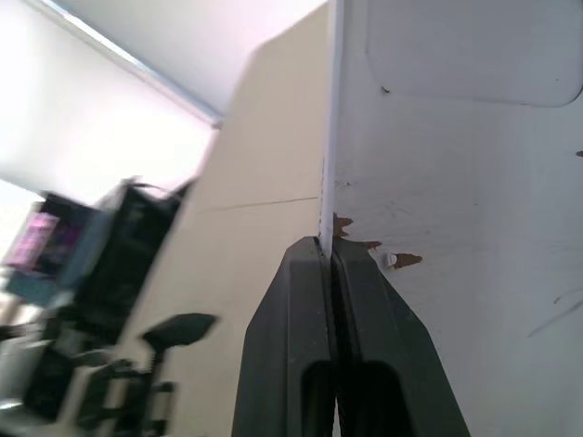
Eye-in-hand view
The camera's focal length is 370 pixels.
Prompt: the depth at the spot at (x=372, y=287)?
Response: 68 millimetres

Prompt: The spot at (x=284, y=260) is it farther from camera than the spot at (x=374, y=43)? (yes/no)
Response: no

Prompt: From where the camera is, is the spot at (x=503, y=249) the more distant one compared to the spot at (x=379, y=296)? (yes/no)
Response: yes

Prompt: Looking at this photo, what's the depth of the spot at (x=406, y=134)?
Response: 120 millimetres

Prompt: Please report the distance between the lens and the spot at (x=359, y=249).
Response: 80 millimetres

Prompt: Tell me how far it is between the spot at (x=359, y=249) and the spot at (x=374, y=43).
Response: 81 millimetres

